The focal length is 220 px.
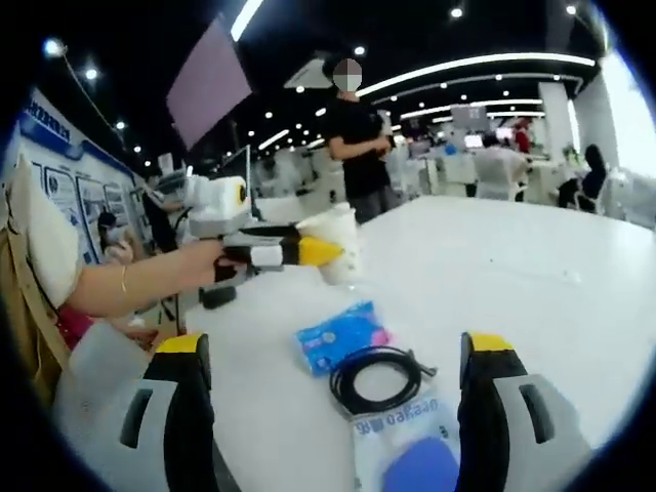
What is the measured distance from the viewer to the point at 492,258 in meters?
0.400

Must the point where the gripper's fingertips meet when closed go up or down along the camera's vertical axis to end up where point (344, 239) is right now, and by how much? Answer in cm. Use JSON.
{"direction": "up", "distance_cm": 5.8}

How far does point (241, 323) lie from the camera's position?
0.398 m

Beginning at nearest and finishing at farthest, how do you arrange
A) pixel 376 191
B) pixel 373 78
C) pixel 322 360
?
1. pixel 322 360
2. pixel 376 191
3. pixel 373 78

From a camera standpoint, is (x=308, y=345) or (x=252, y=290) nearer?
(x=308, y=345)

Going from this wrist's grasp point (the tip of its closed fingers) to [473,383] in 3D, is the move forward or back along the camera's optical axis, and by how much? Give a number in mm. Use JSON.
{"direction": "back", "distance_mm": 70}

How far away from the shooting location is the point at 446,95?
3964 mm

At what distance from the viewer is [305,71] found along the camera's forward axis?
7.893ft

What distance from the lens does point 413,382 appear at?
0.662 ft

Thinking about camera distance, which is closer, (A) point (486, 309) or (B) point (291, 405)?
(B) point (291, 405)

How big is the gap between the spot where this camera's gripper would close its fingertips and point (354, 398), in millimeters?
152

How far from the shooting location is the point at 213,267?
23.9 centimetres

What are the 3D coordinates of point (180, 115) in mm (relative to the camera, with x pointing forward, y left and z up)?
(657, 662, 552)

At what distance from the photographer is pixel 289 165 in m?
4.889

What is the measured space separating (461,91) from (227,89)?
19.080 feet

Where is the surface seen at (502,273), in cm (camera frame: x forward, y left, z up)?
(34.3, -34.9, -6.5)

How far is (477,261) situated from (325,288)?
13.78 inches

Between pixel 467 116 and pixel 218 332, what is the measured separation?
3428 mm

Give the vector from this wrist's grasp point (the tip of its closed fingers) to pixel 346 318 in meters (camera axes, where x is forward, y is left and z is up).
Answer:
(0.187, -0.010, -0.061)

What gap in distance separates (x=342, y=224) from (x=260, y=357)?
0.821ft

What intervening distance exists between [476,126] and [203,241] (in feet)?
11.151

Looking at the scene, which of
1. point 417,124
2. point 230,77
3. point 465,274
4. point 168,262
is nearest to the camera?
point 168,262

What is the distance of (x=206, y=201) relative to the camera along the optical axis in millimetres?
207

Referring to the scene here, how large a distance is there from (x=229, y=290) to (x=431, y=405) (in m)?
0.505

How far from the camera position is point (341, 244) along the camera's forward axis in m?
0.243

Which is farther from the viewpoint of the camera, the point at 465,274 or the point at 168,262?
the point at 465,274

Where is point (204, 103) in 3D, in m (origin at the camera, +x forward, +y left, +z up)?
(0.549, 0.449, 0.486)
